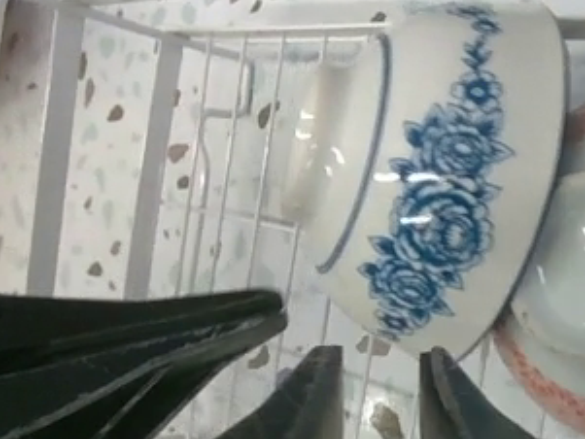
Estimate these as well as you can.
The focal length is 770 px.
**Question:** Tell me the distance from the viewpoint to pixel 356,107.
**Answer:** It's 21.1 centimetres away.

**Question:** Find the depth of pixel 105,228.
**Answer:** Its depth is about 54.0 centimetres.

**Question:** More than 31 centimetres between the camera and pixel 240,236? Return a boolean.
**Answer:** true

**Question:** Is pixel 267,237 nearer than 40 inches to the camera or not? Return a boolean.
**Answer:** true

